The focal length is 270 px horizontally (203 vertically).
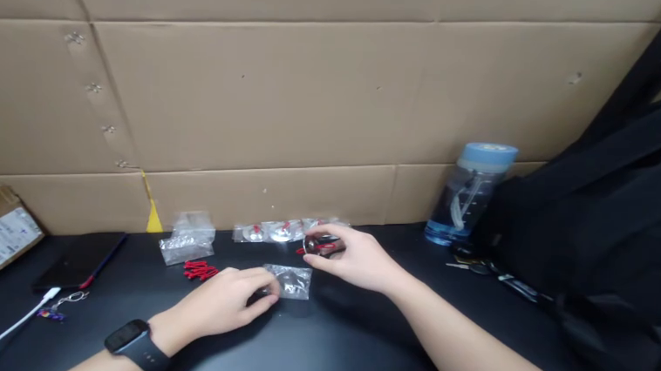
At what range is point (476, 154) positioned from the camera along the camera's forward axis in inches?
19.21

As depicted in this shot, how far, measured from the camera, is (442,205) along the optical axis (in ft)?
1.839

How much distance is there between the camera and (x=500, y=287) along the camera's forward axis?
47.6cm

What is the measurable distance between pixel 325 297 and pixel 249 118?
1.263 feet

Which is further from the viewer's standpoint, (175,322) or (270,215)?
(270,215)

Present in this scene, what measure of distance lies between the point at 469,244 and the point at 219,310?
46.6 centimetres

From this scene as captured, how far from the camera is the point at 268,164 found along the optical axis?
496mm

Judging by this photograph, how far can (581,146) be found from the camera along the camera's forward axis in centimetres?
54.5

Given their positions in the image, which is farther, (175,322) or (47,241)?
(47,241)

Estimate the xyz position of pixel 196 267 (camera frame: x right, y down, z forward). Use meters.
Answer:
(-0.219, 0.179, 0.406)

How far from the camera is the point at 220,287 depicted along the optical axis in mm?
294

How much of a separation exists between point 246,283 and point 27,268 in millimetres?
428

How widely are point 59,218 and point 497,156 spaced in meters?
0.784

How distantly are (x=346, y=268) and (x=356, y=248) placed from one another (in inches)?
1.33

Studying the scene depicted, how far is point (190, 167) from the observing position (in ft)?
1.504

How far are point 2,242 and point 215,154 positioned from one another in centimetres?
40.1

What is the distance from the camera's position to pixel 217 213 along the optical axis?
515 mm

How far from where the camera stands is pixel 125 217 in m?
0.467

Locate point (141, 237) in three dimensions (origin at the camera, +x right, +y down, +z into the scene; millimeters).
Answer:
(-374, 135, 476)

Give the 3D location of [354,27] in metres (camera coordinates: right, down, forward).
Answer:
(0.028, -0.287, 0.416)
